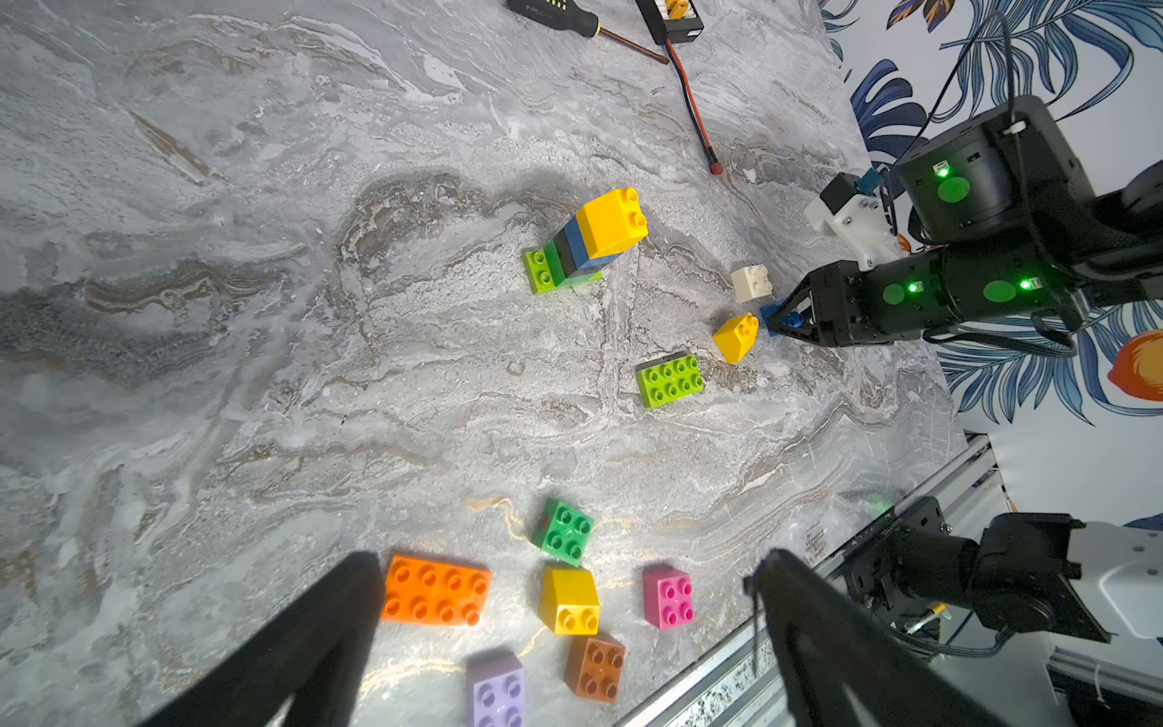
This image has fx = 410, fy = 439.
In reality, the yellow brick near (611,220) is 1.6 in wide.
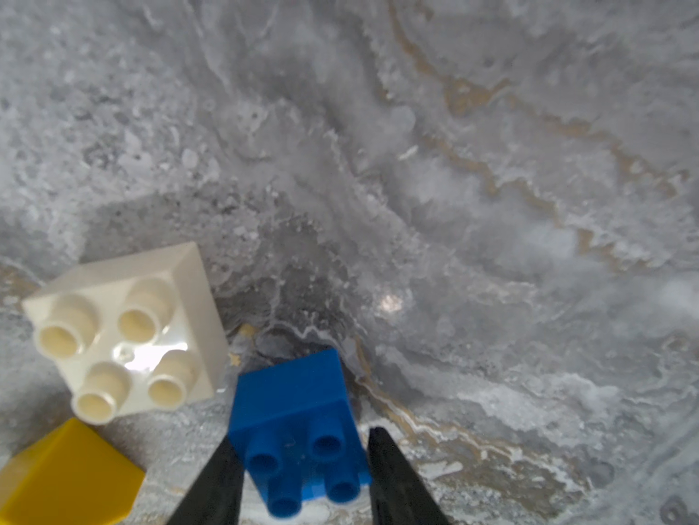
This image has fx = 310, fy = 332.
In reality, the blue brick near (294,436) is 1.3 in wide.
